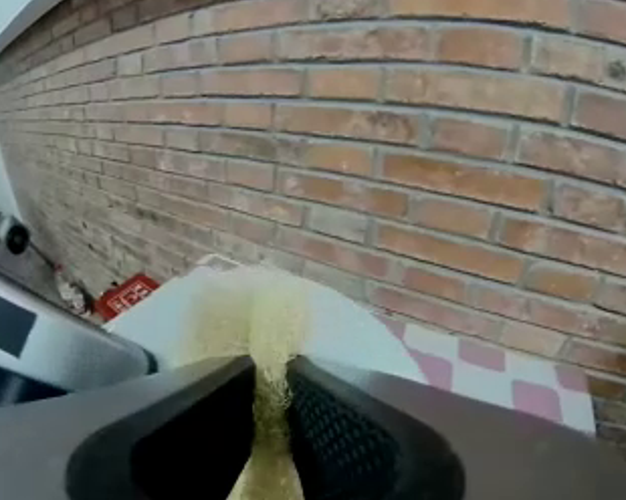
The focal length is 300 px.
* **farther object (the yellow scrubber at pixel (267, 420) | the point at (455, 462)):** the yellow scrubber at pixel (267, 420)
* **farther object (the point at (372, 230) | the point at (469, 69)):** the point at (372, 230)
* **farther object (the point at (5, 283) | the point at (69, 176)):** the point at (69, 176)
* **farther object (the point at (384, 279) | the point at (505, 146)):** the point at (384, 279)
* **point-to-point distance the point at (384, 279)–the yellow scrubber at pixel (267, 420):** 457 millimeters
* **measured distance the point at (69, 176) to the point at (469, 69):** 1355 millimeters
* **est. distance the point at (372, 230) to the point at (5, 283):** 478 millimeters
